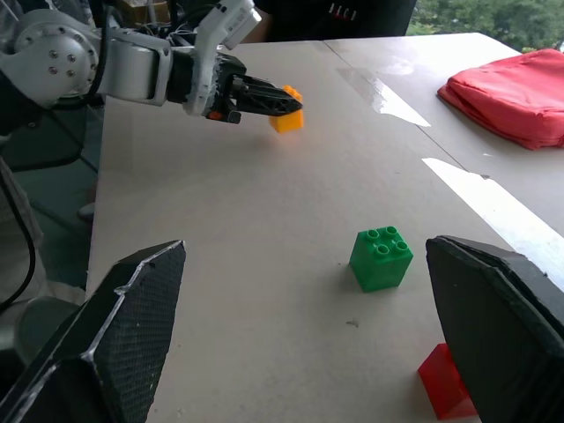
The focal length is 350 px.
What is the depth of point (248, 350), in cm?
23.0
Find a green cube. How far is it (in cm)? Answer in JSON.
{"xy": [381, 257], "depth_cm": 24.7}
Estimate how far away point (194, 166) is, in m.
0.372
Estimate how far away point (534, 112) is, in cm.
41.6
